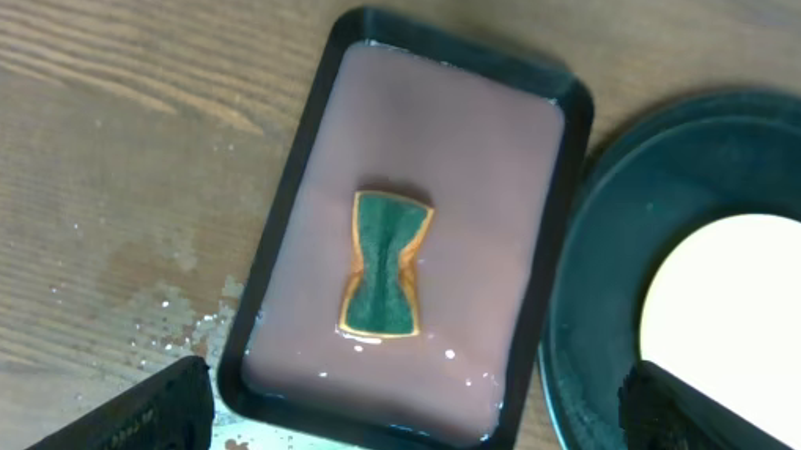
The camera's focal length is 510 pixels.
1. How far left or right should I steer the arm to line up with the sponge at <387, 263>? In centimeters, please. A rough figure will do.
2 cm to the left, roughly.
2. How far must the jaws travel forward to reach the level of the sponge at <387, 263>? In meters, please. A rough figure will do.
0.21 m in the pointing direction.
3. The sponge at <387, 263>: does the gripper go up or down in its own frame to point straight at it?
Move the gripper down.
